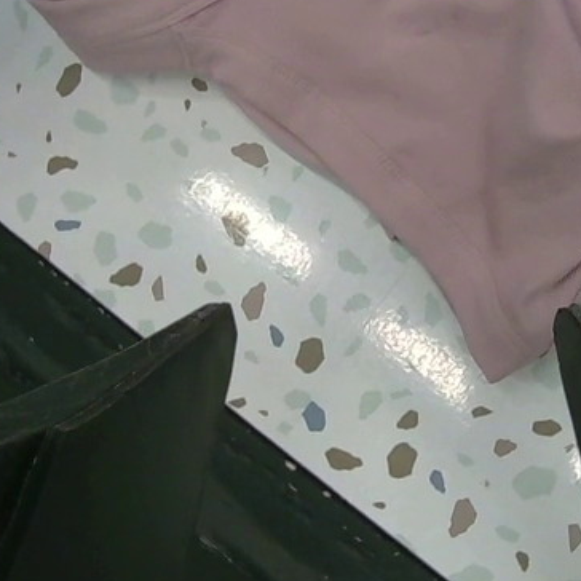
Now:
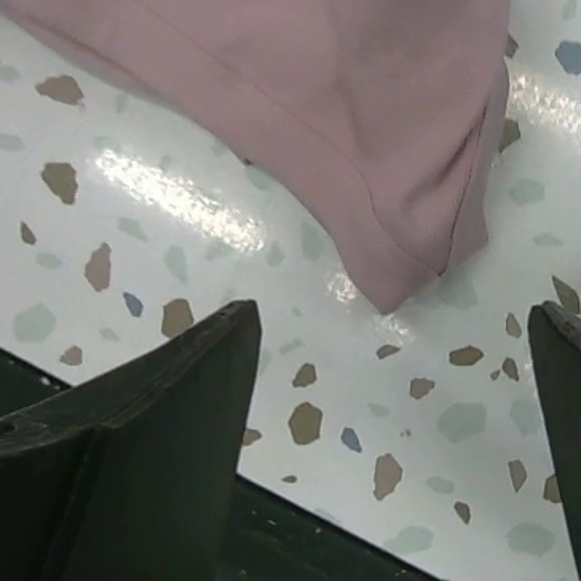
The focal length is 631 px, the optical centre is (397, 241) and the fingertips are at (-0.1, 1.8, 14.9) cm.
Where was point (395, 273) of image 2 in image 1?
[506, 351]
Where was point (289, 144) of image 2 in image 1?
[433, 231]
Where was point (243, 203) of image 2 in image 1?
[382, 270]
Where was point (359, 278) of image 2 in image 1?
[476, 349]
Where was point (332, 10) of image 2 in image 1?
[489, 135]
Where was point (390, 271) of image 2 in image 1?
[503, 349]
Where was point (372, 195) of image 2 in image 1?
[497, 286]
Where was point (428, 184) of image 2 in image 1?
[547, 288]
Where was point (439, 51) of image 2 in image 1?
[576, 189]
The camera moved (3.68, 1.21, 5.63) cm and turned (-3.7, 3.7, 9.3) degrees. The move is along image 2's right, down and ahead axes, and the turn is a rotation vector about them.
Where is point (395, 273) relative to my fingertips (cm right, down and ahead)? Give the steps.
In image 1: (506, 351)
Lens distortion: small
With the camera's turn undone = (506, 351) rotated by (3.7, -3.7, -9.3) degrees = (477, 293)
Disparity in x = 477 - 395 = 82 px
Pixels from centre = 477 - 397 = 80 px
Depth = (focal length · move right - pixels from centre · move ahead) / disparity = (631 · 3.68 - 80 · 5.63) / 82 = (2322.08 - 450.4) / 82 = 1871.68 / 82 = 22.8 cm
Right of the camera = (x - centre x) · depth / focal length = (395 - 397) · 22.8 / 631 = -0.1 cm
Down from the camera = (y - centre y) · depth / focal length = (273 - 241) · 22.8 / 631 = 1.2 cm
Offset = (right, down, depth) - fingertips = (-0.1, 1.2, 22.8) - (-0.1, 1.8, 14.9) = (0.0, -0.6, 7.9) cm
Would the fingertips close on that exact spot? no
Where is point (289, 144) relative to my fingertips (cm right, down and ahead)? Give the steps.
In image 1: (433, 231)
Lens distortion: small
With the camera's turn undone = (433, 231) rotated by (3.7, -3.7, -9.3) degrees = (387, 188)
Disparity in x = 387 - 289 = 98 px
Pixels from centre = 387 - 397 = -10 px
Depth = (focal length · move right - pixels from centre · move ahead) / disparity = (631 · 3.68 - (-10) · 5.63) / 98 = (2322.08 - (-56.3)) / 98 = 2378.38 / 98 = 24.3 cm
Right of the camera = (x - centre x) · depth / focal length = (289 - 397) · 24.3 / 631 = -4.2 cm
Down from the camera = (y - centre y) · depth / focal length = (144 - 241) · 24.3 / 631 = -3.7 cm
Offset = (right, down, depth) - fingertips = (-4.2, -3.7, 24.3) - (-0.1, 1.8, 14.9) = (-4.1, -5.5, 9.4) cm
Would the fingertips close on that exact spot? no
